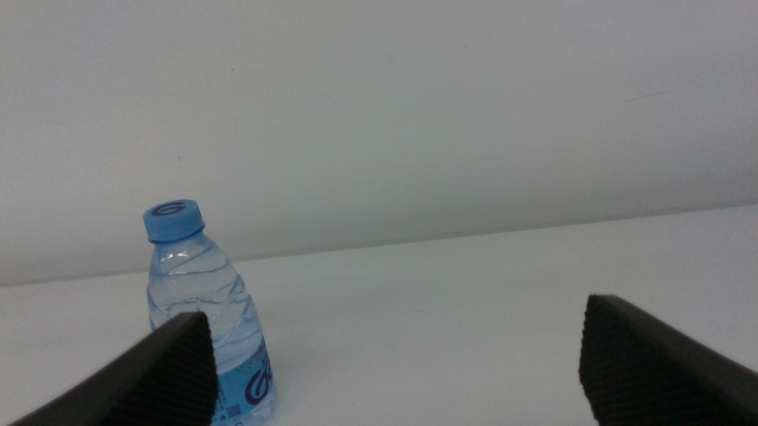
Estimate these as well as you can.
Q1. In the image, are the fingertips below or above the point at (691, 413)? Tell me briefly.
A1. In the image, the fingertips are above the point at (691, 413).

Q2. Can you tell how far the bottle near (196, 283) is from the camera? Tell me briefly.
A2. The bottle near (196, 283) lies at roughly 0.326 m from the camera.

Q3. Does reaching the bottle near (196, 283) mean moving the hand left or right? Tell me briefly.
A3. Relative to my fingers, the bottle near (196, 283) is on my left.

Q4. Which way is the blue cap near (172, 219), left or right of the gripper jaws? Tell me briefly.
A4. To center on the blue cap near (172, 219), the arm must translate left.

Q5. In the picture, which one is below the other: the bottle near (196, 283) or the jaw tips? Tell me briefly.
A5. In the picture, the jaw tips are below the bottle near (196, 283).

